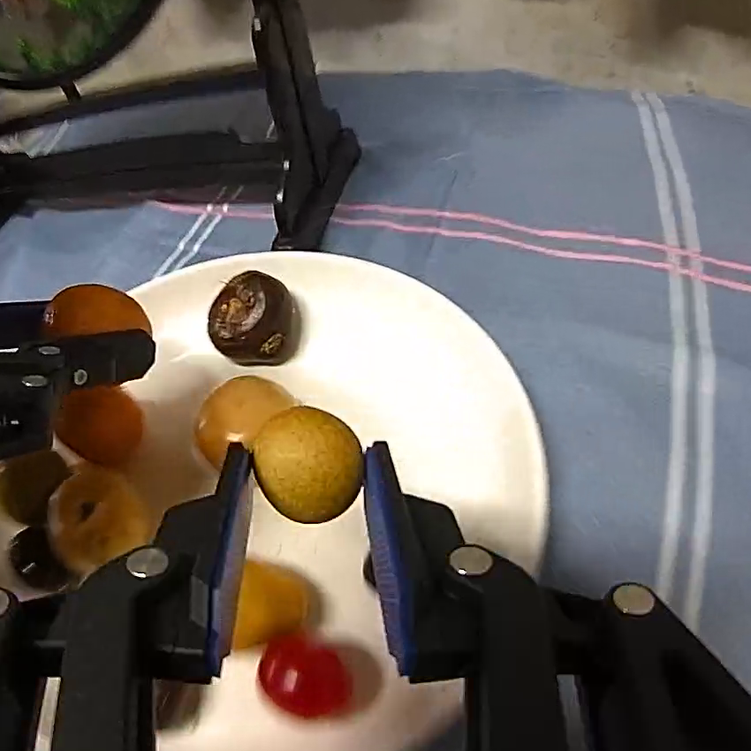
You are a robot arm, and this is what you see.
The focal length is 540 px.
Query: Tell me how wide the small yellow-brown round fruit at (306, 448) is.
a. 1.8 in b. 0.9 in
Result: b.
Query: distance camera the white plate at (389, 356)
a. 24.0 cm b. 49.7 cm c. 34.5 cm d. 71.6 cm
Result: a.
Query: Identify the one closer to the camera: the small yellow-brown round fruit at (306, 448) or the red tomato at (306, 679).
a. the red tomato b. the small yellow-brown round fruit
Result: b.
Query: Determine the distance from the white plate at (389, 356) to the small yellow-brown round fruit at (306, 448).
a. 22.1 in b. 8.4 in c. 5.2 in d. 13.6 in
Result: c.
